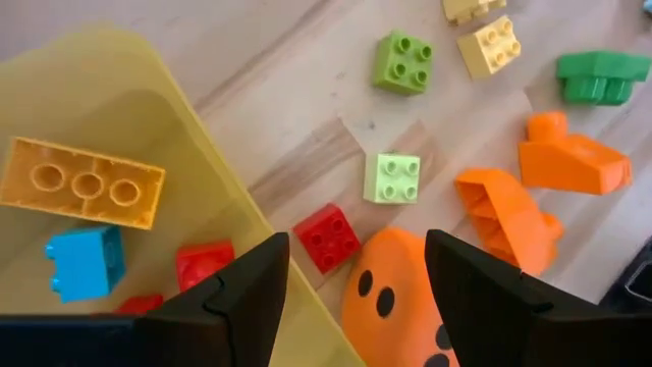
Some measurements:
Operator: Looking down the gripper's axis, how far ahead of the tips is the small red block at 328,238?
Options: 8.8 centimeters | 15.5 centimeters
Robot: 8.8 centimeters
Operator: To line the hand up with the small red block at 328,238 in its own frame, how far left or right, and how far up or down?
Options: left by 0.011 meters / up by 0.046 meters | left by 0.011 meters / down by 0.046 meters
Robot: left by 0.011 meters / down by 0.046 meters
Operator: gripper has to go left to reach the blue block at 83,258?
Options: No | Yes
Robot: Yes
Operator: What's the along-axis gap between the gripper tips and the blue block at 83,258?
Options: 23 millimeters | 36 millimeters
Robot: 36 millimeters
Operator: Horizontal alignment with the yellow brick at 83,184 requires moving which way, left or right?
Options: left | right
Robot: left
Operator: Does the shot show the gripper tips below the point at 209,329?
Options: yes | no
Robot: no
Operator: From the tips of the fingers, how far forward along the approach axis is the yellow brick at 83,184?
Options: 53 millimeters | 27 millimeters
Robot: 53 millimeters
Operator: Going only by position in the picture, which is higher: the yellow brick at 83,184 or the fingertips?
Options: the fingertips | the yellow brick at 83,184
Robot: the yellow brick at 83,184
